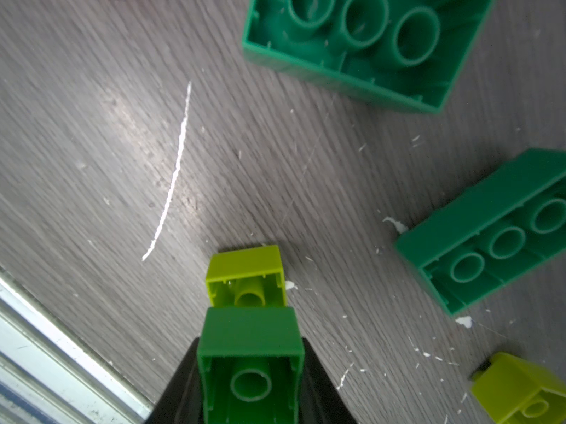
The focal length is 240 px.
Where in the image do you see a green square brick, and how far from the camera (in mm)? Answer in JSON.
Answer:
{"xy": [248, 330], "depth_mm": 76}

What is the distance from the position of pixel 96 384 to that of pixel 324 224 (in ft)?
0.55

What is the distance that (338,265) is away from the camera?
12.3 cm

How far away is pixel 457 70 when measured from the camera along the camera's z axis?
0.08 m

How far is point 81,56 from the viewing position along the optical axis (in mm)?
79

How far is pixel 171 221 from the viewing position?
105mm

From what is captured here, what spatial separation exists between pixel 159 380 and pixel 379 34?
190 mm

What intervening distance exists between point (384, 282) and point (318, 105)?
9.0 centimetres

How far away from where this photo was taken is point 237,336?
0.07m

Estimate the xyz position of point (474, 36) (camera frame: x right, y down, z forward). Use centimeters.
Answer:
(5.3, -4.6, 7.5)

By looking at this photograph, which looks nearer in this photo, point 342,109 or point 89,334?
point 342,109

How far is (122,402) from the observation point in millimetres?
142

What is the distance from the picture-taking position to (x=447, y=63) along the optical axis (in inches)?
3.11

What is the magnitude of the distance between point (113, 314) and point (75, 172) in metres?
0.07

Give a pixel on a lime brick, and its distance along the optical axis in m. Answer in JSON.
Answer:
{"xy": [246, 269], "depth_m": 0.097}

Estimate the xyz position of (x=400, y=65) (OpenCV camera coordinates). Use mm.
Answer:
(35, -42, 78)

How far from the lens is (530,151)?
107 millimetres

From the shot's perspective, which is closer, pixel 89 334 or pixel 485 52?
pixel 485 52
